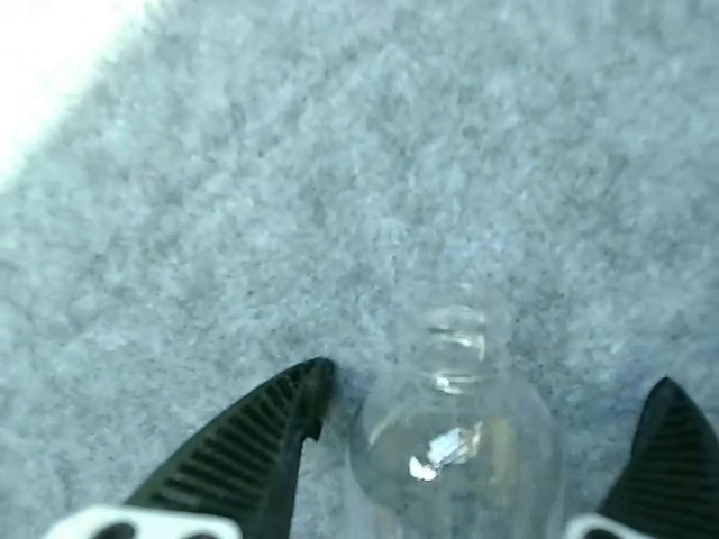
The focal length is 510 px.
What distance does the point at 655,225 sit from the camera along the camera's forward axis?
0.105 m

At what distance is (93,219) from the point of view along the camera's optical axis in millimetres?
110

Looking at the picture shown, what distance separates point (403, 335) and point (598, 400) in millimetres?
46

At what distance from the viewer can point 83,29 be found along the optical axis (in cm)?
10.2

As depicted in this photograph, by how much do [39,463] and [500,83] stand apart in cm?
13.9

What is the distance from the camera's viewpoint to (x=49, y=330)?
0.117m

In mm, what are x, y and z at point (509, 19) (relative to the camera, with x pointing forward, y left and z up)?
(97, -26, 48)

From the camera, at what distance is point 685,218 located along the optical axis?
0.104m

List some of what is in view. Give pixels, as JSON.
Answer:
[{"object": "clear bottle", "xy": [455, 432]}]

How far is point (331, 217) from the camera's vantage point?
107 mm

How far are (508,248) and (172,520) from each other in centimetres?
7.8

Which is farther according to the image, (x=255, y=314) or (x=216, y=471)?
(x=255, y=314)

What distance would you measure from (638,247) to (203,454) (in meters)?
0.094

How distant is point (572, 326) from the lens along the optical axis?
0.362 ft

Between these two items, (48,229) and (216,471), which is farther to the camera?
(48,229)

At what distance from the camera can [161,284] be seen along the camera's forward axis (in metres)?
0.113

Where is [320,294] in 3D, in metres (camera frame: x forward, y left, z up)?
(0.112, 0.011, -0.005)
